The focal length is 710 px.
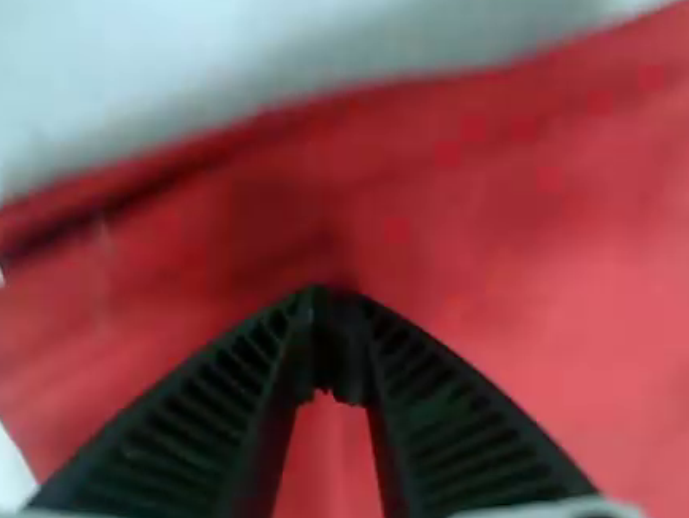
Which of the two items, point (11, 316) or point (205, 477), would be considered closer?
point (205, 477)

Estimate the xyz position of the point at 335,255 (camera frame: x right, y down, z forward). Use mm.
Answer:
(-2, -1, 147)

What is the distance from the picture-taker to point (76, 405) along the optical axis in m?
0.149

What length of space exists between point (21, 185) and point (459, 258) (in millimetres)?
89

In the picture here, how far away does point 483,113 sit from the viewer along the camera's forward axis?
14.1 centimetres

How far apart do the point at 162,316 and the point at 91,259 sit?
0.058ft

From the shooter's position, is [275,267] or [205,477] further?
[275,267]

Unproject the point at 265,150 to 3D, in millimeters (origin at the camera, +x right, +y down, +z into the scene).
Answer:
(-16, -22, 141)

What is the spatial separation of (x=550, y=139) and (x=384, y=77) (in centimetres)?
3.6

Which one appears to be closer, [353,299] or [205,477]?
[205,477]

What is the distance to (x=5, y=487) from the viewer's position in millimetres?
157

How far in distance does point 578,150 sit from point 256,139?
65 mm

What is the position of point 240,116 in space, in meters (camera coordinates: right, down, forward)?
(-0.021, -0.029, 0.145)

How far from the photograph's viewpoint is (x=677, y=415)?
164mm

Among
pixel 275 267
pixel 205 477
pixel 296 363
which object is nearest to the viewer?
pixel 205 477

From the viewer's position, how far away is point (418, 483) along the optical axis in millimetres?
90

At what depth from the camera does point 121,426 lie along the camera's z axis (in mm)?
99

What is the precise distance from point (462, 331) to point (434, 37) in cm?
6.2

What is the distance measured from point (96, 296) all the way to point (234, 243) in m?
0.029

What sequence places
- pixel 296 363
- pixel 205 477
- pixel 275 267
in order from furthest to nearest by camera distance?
pixel 275 267 → pixel 296 363 → pixel 205 477

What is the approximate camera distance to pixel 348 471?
0.513 feet

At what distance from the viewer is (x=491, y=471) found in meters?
0.091

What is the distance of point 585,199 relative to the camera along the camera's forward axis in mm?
145
